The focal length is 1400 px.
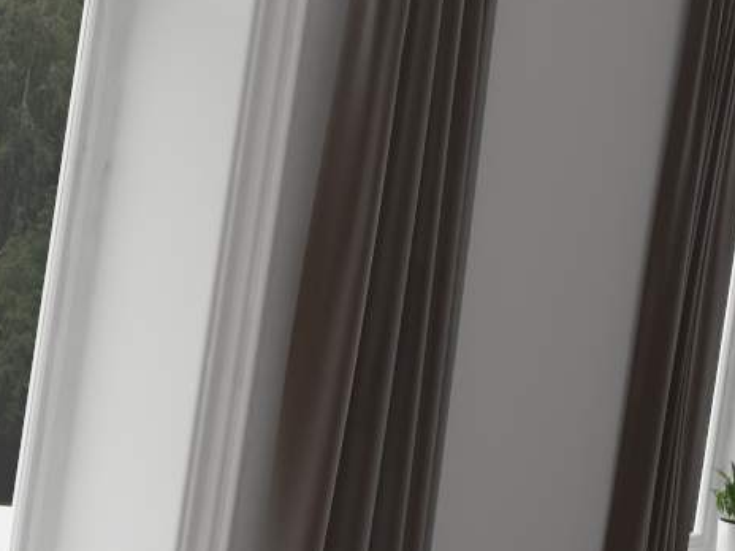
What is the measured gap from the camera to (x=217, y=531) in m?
2.34

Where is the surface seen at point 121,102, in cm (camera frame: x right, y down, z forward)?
(-43, -30, 250)

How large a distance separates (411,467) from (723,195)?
64.7 inches

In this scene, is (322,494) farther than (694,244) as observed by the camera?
No

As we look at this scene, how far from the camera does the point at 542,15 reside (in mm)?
3035

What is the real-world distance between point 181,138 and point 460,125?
1.66 feet

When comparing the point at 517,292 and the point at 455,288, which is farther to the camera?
the point at 517,292

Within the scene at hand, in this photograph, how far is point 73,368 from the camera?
2.48 meters

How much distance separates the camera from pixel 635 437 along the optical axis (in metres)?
3.53

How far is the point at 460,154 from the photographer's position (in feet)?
8.35

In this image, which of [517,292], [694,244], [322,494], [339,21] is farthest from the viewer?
[694,244]

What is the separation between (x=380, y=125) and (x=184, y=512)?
0.72 meters

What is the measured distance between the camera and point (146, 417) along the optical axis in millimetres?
2377

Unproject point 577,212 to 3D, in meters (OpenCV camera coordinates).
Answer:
(0.49, -0.14, 3.25)

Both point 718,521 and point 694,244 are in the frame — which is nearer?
point 694,244

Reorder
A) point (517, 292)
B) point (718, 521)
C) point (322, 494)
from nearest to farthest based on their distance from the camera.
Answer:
1. point (322, 494)
2. point (517, 292)
3. point (718, 521)

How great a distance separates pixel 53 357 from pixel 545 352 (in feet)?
3.96

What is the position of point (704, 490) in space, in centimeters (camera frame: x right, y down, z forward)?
(121, 77, 500)

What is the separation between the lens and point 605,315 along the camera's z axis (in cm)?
343

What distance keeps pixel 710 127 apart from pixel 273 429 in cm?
174

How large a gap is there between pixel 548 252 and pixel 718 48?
34.1 inches

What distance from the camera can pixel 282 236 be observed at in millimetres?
2403

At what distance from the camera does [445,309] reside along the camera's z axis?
253cm
